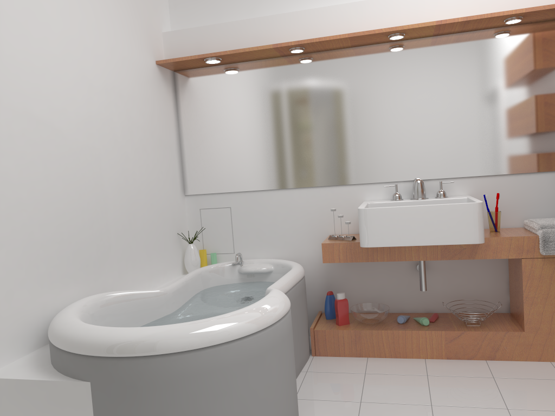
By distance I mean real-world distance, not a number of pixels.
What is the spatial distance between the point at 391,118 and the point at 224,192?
125 centimetres

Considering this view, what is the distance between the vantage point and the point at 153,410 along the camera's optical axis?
1608mm

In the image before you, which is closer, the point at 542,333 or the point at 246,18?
the point at 542,333

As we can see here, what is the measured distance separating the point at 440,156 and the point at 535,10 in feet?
3.08

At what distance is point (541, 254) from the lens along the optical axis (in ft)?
8.62

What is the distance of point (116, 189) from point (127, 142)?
1.03ft

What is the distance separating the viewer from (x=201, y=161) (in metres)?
3.43

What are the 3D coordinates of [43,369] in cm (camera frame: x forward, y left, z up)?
(180, 88, -60)

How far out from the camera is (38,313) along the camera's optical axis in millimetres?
2040

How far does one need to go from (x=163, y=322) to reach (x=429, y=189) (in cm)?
182

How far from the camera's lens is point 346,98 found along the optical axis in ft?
10.3

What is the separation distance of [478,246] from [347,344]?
3.17 feet

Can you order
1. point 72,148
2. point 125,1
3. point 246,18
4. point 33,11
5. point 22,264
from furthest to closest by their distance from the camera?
point 246,18, point 125,1, point 72,148, point 33,11, point 22,264

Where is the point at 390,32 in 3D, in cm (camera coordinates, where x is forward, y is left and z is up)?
(282, -66, 103)

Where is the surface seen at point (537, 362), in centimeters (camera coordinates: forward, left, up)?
(267, -144, -86)

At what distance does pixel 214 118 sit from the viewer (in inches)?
133

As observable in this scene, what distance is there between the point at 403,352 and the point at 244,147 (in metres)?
1.69

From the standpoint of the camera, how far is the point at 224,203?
3.43m

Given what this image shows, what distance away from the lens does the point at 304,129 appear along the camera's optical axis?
3.23m

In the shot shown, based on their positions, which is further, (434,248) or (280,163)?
(280,163)

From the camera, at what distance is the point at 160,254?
3.09 meters

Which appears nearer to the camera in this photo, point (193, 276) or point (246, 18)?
point (193, 276)

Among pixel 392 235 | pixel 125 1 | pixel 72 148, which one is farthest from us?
pixel 125 1
